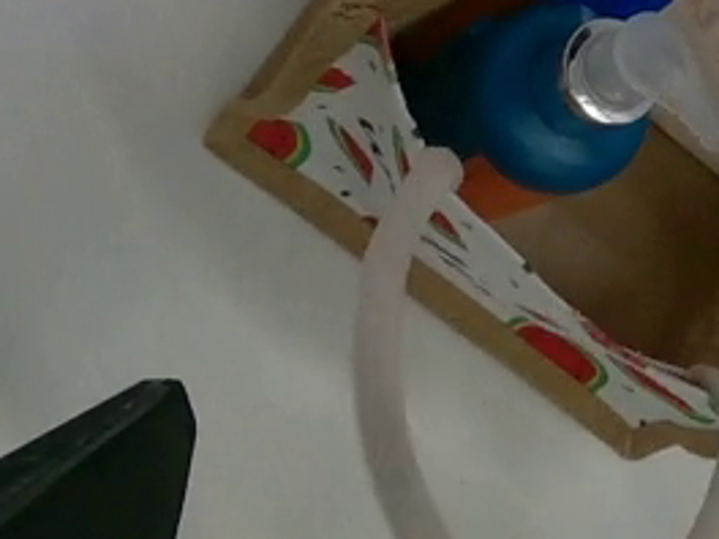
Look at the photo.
So is the surface at (28, 31) further from the camera than 0.2 m, would you say?
Answer:
Yes.
Does the gap between the lens and the surface at (409, 379) exceed 0.8 m?
Answer:
No.
What's the camera's distance to the surface at (83, 110)?
Answer:
0.393 m.
Checking: how far is the surface at (551, 259) from my camera right now?
Answer:
0.433 m.
dist the surface at (28, 31) to the surface at (390, 494)?
Answer:
0.251 m.
Tell me which of the surface at (153, 91) and the surface at (390, 494) sits nearer to the lens.
Answer:
The surface at (390, 494).
